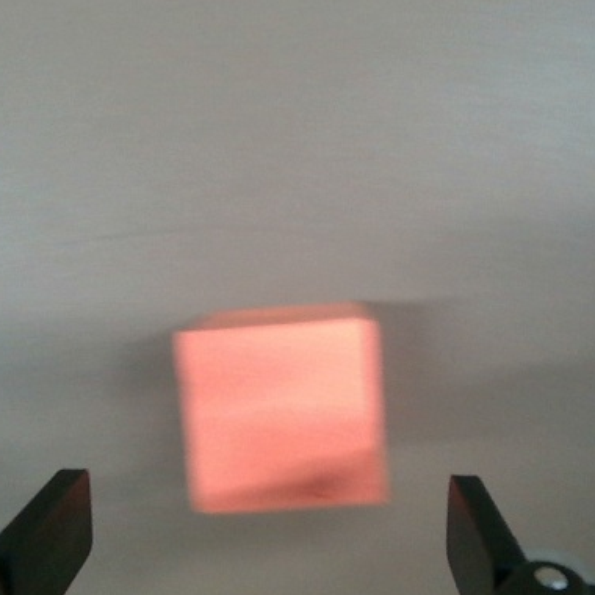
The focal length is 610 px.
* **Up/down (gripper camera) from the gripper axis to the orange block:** up
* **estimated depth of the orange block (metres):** 0.188
